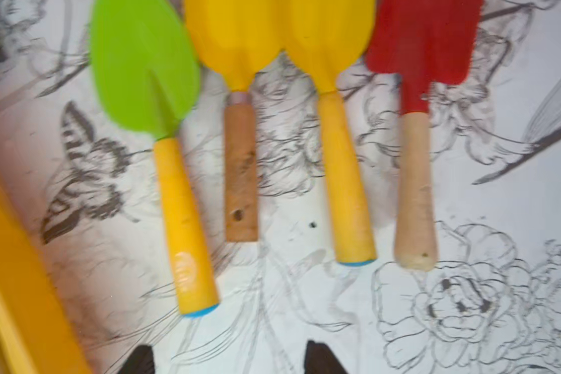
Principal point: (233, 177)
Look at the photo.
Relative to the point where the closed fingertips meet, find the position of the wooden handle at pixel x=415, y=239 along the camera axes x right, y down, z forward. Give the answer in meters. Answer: 0.101, -0.016, 0.091
